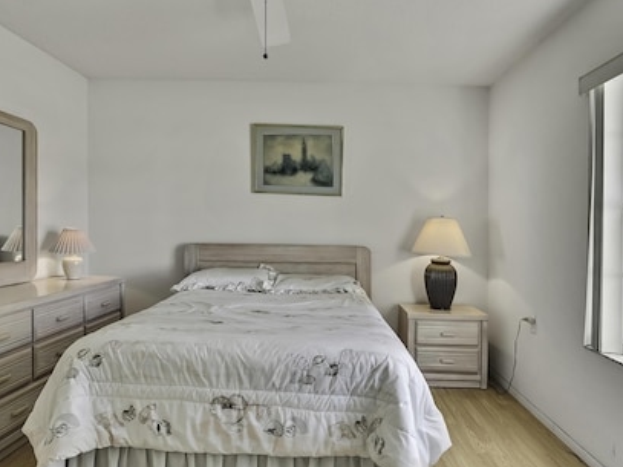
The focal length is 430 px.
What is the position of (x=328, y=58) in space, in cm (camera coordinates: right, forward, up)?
(13, 325, 131)

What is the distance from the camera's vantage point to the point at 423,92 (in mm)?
3787

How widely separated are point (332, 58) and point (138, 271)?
244 centimetres

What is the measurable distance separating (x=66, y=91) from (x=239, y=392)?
3.07m

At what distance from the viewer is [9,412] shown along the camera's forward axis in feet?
7.56

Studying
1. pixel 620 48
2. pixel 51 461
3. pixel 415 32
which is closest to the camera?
pixel 51 461

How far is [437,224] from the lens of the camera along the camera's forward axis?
3.52 metres

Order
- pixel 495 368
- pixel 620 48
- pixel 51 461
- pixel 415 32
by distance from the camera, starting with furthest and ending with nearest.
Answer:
pixel 495 368 > pixel 415 32 > pixel 620 48 > pixel 51 461

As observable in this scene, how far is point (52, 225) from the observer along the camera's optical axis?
3.44 metres

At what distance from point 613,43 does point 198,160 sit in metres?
3.04

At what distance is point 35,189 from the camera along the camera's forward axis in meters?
3.19

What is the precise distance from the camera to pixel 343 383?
175 centimetres

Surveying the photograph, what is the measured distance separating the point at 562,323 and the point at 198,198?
2.94 m

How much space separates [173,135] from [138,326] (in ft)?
7.39

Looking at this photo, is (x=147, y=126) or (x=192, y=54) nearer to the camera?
(x=192, y=54)

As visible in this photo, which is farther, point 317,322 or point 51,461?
point 317,322

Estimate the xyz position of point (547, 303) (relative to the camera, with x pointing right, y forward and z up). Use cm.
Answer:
(151, 273, -45)

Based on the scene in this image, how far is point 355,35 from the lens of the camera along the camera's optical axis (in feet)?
9.39

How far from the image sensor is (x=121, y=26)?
2.81 meters

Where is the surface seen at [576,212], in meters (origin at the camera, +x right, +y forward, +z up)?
(1.51, 2.43, 0.12)

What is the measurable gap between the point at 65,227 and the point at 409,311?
2.86 m

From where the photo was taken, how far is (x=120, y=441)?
1.74 meters

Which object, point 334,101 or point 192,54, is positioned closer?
point 192,54
